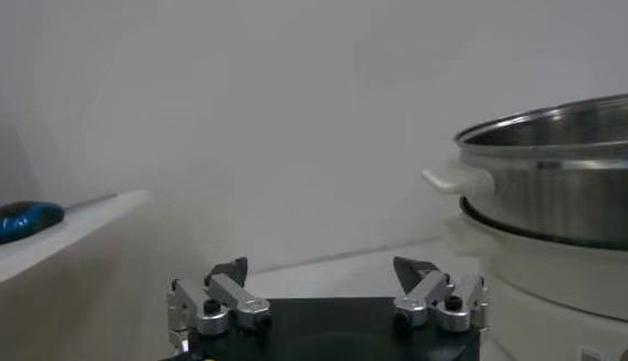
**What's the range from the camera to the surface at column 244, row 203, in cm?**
68.1 cm, roughly.

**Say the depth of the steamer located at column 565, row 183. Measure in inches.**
Roughly 10.4 in from the viewpoint.

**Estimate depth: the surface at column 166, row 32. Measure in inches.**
Around 24.5 in.

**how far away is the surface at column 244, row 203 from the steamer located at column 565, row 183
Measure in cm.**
Around 52.1 cm, point to point.

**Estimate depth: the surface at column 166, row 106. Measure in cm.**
64.7 cm or so.

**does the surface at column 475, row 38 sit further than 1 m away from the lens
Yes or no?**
No.

